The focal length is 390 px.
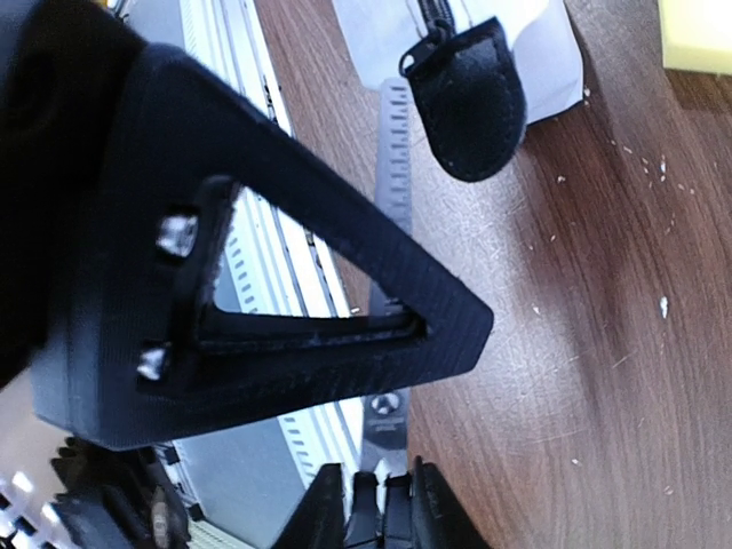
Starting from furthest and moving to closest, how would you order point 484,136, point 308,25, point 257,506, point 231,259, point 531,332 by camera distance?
1. point 257,506
2. point 231,259
3. point 308,25
4. point 531,332
5. point 484,136

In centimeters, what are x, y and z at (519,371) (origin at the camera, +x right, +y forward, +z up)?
(7.8, 18.9, -5.2)

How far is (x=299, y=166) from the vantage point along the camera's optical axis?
5.2 cm

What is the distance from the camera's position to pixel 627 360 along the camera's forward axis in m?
0.15

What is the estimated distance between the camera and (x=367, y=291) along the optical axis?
24.7 centimetres

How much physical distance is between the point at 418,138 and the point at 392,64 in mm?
112

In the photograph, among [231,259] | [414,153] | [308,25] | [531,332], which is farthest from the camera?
[231,259]

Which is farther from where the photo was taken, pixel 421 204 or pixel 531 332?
pixel 421 204

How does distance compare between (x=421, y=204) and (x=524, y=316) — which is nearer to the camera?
(x=524, y=316)

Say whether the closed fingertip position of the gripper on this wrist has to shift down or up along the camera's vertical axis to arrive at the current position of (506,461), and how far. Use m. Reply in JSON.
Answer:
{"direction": "down", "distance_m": 0.056}

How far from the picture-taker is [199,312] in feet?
0.21

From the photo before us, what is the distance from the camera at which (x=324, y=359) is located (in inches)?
2.65

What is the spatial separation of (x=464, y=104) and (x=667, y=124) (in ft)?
0.39

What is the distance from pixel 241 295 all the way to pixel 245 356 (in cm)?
28.9

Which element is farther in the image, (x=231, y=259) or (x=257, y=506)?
(x=257, y=506)

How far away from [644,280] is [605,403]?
0.207 feet

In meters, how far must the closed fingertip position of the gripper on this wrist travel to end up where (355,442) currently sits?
0.20

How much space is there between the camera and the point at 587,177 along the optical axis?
15.6 centimetres

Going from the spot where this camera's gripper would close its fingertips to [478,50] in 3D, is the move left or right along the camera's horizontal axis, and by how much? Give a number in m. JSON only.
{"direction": "right", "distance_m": 0.023}

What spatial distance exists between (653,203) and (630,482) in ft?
0.47

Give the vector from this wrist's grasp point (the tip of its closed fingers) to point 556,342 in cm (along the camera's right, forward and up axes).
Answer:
(9.0, 8.3, 2.0)

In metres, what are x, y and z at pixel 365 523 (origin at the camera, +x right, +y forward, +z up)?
(-0.001, 0.070, -0.053)

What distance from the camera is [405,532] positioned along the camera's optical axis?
2.71 inches

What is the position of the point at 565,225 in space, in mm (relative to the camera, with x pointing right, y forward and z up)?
(91, 166, 22)

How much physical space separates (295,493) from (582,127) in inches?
15.10

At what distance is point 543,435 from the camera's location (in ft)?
0.60

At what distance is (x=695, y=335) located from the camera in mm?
130
